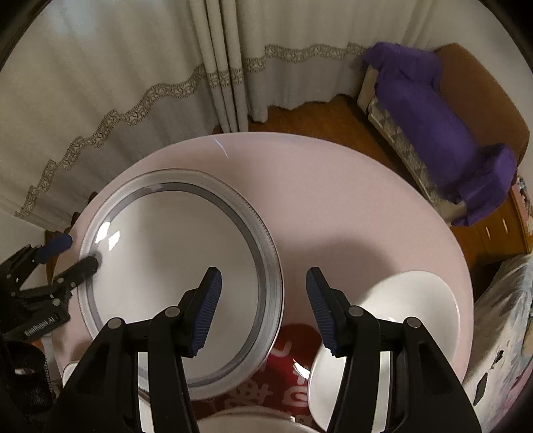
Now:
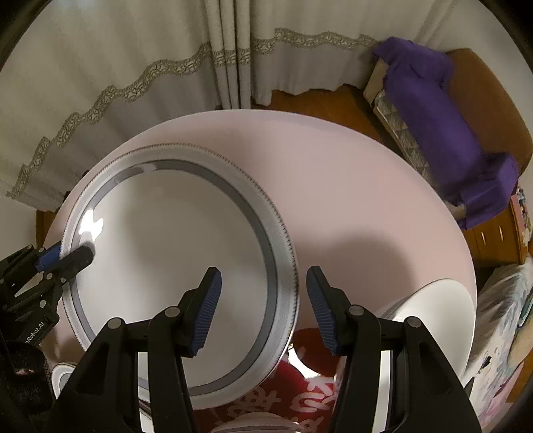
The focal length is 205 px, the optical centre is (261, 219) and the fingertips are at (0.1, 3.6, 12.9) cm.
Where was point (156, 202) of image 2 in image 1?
[163, 217]
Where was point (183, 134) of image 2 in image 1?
[185, 159]
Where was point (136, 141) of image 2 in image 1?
[142, 165]
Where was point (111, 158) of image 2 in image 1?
[120, 182]
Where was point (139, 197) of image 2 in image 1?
[148, 214]
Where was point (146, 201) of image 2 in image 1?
[154, 216]
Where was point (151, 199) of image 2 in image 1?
[159, 215]
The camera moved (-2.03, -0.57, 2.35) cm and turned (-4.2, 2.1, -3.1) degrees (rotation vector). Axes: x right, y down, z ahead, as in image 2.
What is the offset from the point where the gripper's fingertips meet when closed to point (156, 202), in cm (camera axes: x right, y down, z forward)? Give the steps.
In image 1: (163, 217)
Lens distortion: too large to triangulate
Depth by eye: about 13.8 cm
Right of the camera: about -7.8 cm
Down from the camera: about -1.3 cm
Offset = (right, down, depth) - fingertips = (-7.8, -1.3, 13.8) - (0.1, 3.6, 12.9) = (-7.9, -4.9, 0.9) cm
Would the fingertips close on that exact spot? no
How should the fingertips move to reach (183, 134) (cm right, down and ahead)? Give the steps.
In image 1: (185, 159)
Lens distortion: too large to triangulate
Depth by eye: about 14.7 cm
Right of the camera: about -6.3 cm
Down from the camera: about -6.9 cm
Offset = (right, down, depth) - fingertips = (-6.3, -6.9, 14.7) - (0.1, 3.6, 12.9) = (-6.4, -10.5, 1.8) cm
Would the fingertips close on that exact spot? no
